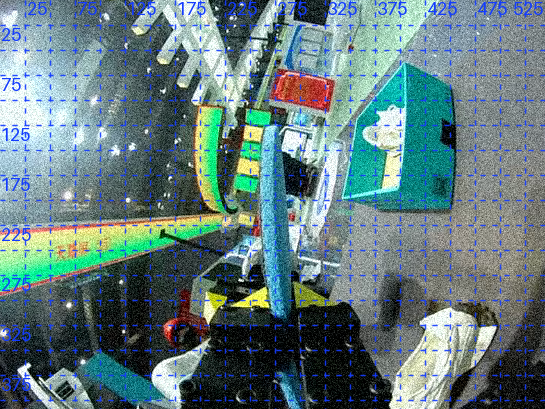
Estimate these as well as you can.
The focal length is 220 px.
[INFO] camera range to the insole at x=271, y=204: 0.09 m
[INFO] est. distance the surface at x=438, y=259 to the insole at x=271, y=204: 0.42 m
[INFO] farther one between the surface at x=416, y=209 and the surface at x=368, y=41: The surface at x=368, y=41
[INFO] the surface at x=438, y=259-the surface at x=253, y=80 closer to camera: The surface at x=438, y=259
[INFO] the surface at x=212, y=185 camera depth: 7.97 m
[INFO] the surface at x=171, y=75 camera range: 5.53 m
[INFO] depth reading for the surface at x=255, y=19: 6.87 m
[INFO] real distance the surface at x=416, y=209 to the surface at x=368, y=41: 4.97 m
